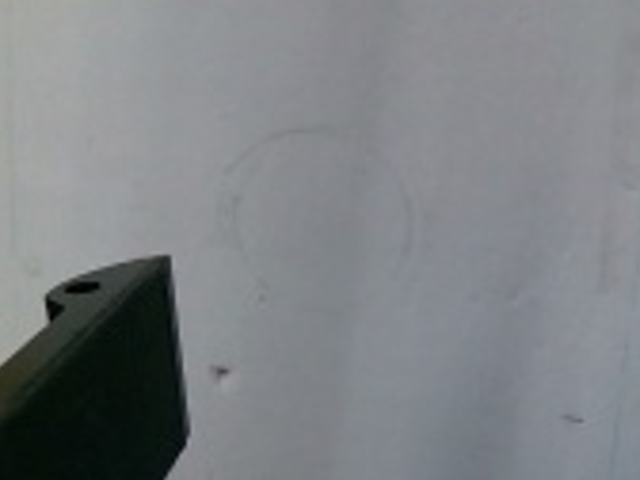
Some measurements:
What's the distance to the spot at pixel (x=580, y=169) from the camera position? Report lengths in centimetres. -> 21
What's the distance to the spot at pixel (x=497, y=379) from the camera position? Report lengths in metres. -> 0.22
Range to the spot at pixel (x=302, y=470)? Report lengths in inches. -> 9
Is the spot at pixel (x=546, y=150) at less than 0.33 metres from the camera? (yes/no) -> Yes
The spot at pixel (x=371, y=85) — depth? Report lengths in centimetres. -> 22
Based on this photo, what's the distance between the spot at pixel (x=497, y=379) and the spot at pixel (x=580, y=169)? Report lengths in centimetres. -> 6
